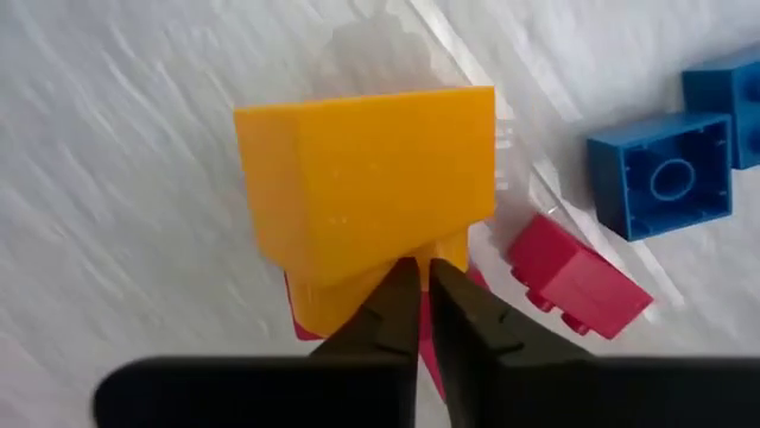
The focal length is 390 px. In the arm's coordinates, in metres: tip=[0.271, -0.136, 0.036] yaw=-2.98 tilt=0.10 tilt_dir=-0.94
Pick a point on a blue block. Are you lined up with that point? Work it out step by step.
Blue block: at (663, 186)
Going straight down, the gripper lands at: (411, 234)
Gap right in the image ≈ 0.078 m
Gap up in the image ≈ 0.024 m
Image right, in the arm's axes = (cos(yaw), sin(yaw)) = (cos(-2.98), sin(-2.98)) = (-0.987, -0.161)
Image up, in the arm's axes = (-sin(yaw), cos(yaw)) = (0.161, -0.987)
Move = gap right × image right + gap up × image up = 0.078 × (-0.987, -0.161) + 0.024 × (0.161, -0.987) = (-0.073, -0.036) m
New position = tip + move = (0.271, -0.136) + (-0.073, -0.036) = (0.198, -0.172) m
Distance to move = √((-0.073)² + (-0.036)²) = 0.081 m
Lined up (within 0.02 m)? 0.081 ≥ 0.02, so no
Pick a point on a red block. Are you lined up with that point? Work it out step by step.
Red block: at (580, 283)
Going straight down, the gripper lands at: (411, 234)
Gap right in the image ≈ 0.051 m
Gap up in the image ≈ -0.005 m
Image right, in the arm's axes = (cos(yaw), sin(yaw)) = (cos(-2.98), sin(-2.98)) = (-0.987, -0.161)
Image up, in the arm's axes = (-sin(yaw), cos(yaw)) = (0.161, -0.987)
Move = gap right × image right + gap up × image up = 0.051 × (-0.987, -0.161) + (-0.005) × (0.161, -0.987) = (-0.051, -0.003) m
New position = tip + move = (0.271, -0.136) + (-0.051, -0.003) = (0.220, -0.139) m
Distance to move = √((-0.051)² + (-0.003)²) = 0.051 m
Lined up (within 0.02 m)? 0.051 ≥ 0.02, so no
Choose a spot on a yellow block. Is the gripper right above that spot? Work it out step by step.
Yellow block: at (369, 178)
Going straight down, the gripper lands at: (411, 234)
Gap right in the image ≈ -0.012 m
Gap up in the image ≈ 0.031 m
Image right, in the arm's axes = (cos(yaw), sin(yaw)) = (cos(-2.98), sin(-2.98)) = (-0.987, -0.161)
Image up, in the arm's axes = (-sin(yaw), cos(yaw)) = (0.161, -0.987)
Move = gap right × image right + gap up × image up = -0.012 × (-0.987, -0.161) + 0.031 × (0.161, -0.987) = (0.017, -0.029) m
New position = tip + move = (0.271, -0.136) + (0.017, -0.029) = (0.288, -0.165) m
Distance to move = √(0.017² + (-0.029)²) = 0.034 m
Lined up (within 0.02 m)? 0.034 ≥ 0.02, so no
